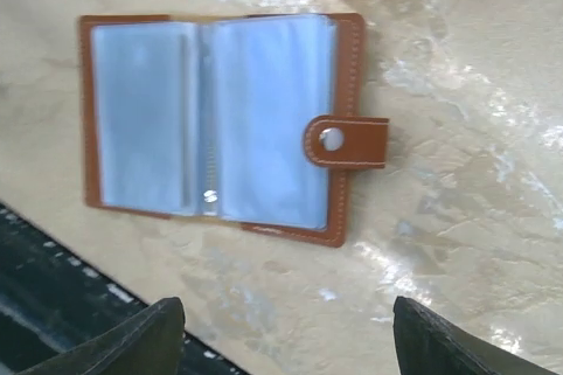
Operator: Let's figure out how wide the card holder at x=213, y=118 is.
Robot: 94 mm.
